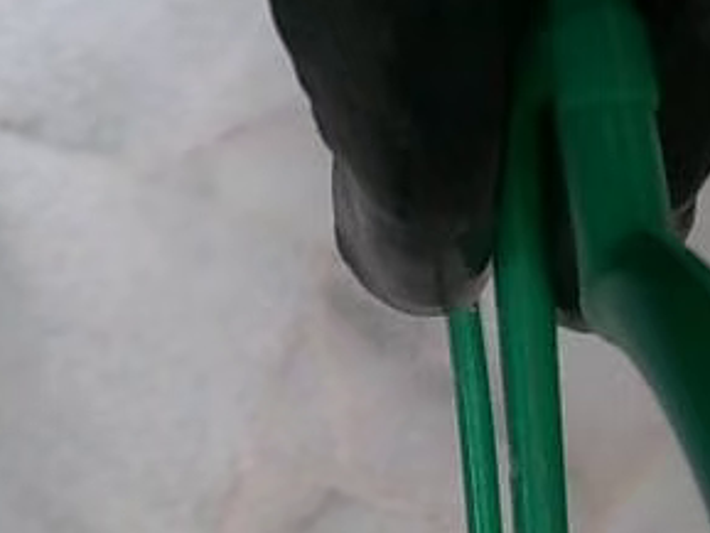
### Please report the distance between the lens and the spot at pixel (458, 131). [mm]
About 67 millimeters.

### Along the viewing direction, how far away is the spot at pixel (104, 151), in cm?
It's about 63.6 centimeters away.

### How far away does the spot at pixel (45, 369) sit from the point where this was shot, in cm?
Roughly 64.0 centimeters from the viewpoint.

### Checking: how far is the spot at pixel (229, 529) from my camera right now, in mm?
That's 651 millimeters.

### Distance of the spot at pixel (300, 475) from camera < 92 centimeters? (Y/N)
Y

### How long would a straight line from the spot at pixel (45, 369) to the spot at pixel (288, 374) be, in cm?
About 15.8 centimeters.

